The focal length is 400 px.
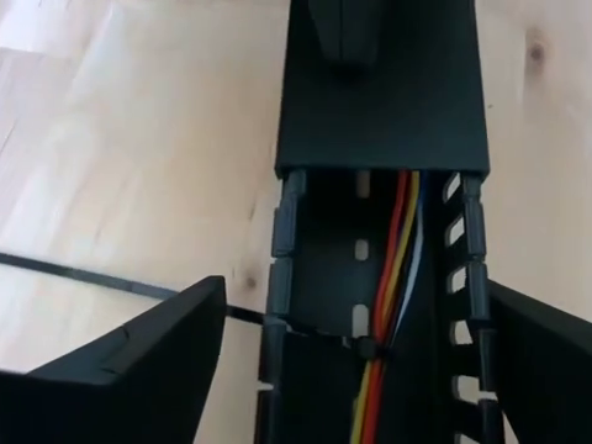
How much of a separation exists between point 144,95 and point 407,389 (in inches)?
5.72

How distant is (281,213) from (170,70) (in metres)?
0.103

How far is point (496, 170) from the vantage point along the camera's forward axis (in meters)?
0.142

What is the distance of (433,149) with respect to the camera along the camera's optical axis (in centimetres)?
9.9

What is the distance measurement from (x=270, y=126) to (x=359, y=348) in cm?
8.9

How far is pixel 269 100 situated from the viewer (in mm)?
159

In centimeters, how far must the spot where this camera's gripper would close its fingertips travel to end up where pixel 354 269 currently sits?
1.3

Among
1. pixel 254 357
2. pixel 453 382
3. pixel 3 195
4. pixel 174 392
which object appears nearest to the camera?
pixel 174 392

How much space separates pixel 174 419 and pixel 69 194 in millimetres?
110

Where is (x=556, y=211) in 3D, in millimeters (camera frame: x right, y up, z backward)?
(92, 4, -136)

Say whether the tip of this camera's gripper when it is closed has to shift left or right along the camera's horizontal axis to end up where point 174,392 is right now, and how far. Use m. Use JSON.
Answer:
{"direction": "left", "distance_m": 0.037}

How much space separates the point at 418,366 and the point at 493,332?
30mm

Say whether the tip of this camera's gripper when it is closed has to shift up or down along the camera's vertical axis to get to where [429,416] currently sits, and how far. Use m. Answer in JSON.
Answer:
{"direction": "down", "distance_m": 0.034}

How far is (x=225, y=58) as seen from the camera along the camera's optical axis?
6.58 inches

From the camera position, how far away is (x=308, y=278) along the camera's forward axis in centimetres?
12.0

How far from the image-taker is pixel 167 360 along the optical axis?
7.1cm

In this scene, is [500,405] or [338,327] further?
[338,327]

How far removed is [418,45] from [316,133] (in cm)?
3.9

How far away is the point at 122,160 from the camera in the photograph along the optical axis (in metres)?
0.156

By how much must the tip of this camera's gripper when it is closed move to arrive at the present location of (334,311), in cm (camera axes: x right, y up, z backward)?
(-0.3, -0.6, -0.9)

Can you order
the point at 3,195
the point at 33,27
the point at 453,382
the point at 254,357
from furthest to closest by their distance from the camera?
the point at 33,27 → the point at 3,195 → the point at 254,357 → the point at 453,382

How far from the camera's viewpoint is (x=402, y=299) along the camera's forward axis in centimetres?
11.5

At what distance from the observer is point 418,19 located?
110 mm

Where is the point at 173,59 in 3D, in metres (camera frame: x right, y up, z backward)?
(-0.051, 0.068, -0.169)

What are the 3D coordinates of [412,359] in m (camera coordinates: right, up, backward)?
(0.033, -0.039, -0.112)

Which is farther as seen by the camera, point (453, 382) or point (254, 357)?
point (254, 357)

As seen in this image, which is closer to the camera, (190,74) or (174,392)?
(174,392)
